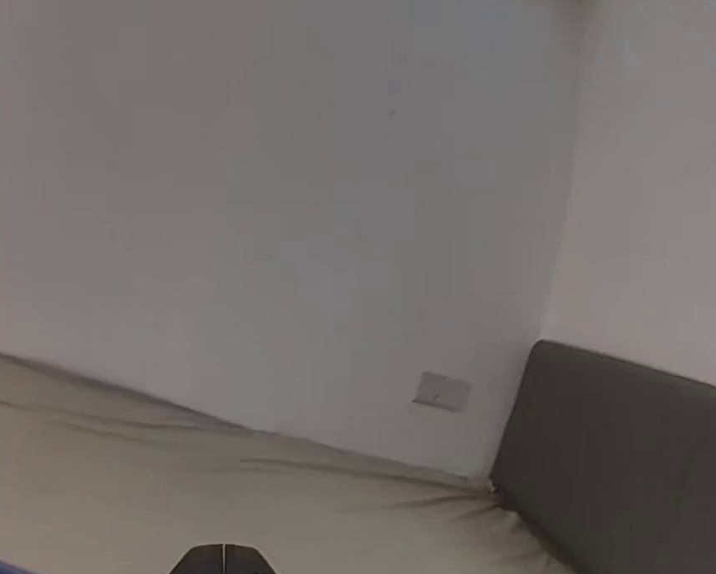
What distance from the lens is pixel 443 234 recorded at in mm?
1479

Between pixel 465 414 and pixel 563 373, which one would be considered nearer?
pixel 563 373

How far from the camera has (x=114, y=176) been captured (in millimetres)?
1255

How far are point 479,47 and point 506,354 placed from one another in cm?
101.7

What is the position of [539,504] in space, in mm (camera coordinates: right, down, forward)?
(534, 570, 1195)

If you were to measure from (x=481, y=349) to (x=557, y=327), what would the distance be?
26.4 cm

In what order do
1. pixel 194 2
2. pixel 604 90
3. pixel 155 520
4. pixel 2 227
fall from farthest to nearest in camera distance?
pixel 604 90
pixel 194 2
pixel 2 227
pixel 155 520

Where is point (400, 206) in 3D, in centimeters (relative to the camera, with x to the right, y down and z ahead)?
(13.4, -24.3, 144.7)

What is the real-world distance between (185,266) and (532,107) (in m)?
1.27

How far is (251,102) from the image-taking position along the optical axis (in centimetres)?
134.3

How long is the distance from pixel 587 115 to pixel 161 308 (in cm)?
156.6

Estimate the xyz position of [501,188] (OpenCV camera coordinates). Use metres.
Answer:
(0.475, -0.320, 1.524)

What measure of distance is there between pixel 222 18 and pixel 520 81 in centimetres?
99.5

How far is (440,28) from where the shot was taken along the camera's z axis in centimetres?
147.9

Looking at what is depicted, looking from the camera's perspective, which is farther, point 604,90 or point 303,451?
point 604,90

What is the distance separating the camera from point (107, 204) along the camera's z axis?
1251 millimetres

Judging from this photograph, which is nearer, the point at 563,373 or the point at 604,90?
the point at 563,373

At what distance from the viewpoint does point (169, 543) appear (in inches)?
25.22

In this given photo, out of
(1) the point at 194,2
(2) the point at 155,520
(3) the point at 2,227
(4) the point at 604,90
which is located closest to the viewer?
(2) the point at 155,520

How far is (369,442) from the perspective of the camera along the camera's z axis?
143.9 centimetres

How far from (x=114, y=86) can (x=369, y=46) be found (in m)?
0.80

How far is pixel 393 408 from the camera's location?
1.45m

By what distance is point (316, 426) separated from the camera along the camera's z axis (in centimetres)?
140.1
